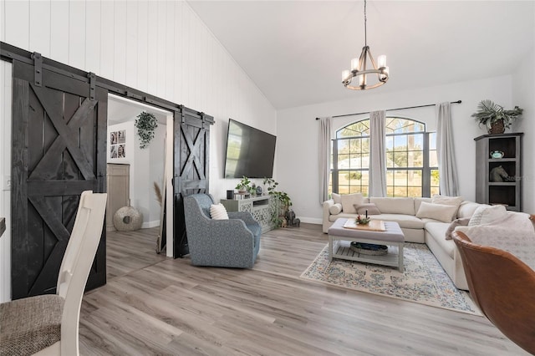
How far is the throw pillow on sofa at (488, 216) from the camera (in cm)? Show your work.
Opposite edges: (469, 219), (508, 214)
Physical size ≈ 37.0 cm
Size in the image = sqrt((508 - 469)^2 + (219 - 214)^2) = 39 px
Focal length ≈ 240 px
Distance from the camera = focal length * physical size / size in the image = 240 * 37.0 / 39 = 227.7 cm
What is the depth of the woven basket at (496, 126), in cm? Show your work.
Opposite edges: (488, 129), (505, 129)
Physical size ≈ 28.6 cm
Size in the image = 505 - 488 = 17 px
Distance from the camera = focal length * physical size / size in the image = 240 * 28.6 / 17 = 403.8 cm
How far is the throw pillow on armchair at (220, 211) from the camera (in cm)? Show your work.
Opposite edges: (209, 212), (227, 212)
Physical size ≈ 24.7 cm
Size in the image = 227 - 209 = 18 px
Distance from the camera = focal length * physical size / size in the image = 240 * 24.7 / 18 = 329.3 cm
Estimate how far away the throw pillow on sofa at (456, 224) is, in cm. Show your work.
Opposite edges: (445, 239), (469, 218)
Physical size ≈ 38.4 cm
Size in the image = sqrt((469 - 445)^2 + (239 - 218)^2) = 32 px
Distance from the camera = focal length * physical size / size in the image = 240 * 38.4 / 32 = 288.0 cm
